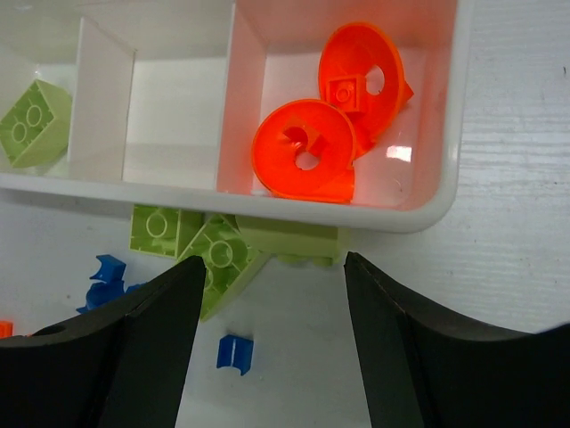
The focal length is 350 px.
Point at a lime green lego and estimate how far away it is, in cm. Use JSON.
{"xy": [34, 128], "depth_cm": 21.2}
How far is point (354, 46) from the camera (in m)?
0.153
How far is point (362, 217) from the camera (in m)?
0.111
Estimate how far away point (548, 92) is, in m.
0.149
